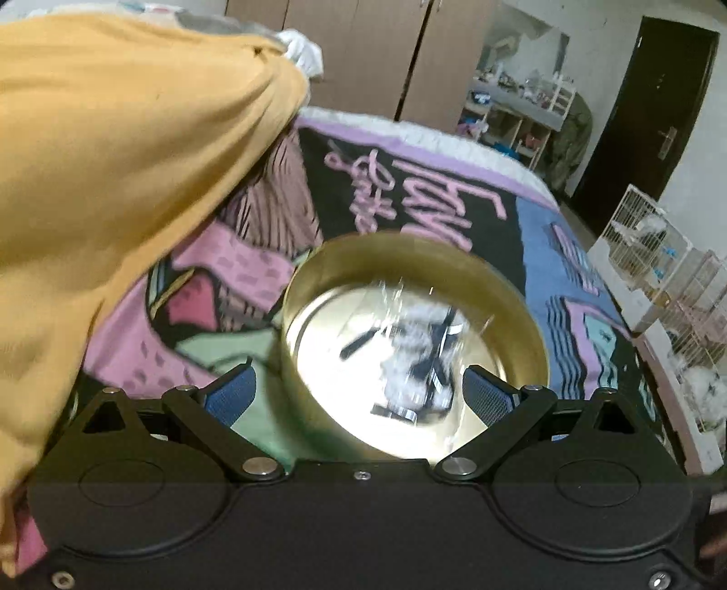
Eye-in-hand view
1. Give me the depth of the spot at pixel <471, 347>. Answer in centimeters. Round it.
40 cm.
2. need distance the spot at pixel <482, 263> to the spot at pixel <293, 163>
Answer in centimeters. Round it.
42 cm.
3. Which is farther from the spot the photo was taken from, the spot at pixel <265, 205> or the spot at pixel <98, 116>?
The spot at pixel <265, 205>.
4. Tell me how far it is between the spot at pixel <471, 347> and the spot at pixel <265, 205>. Answer in centimeters. Round it.
37 cm.
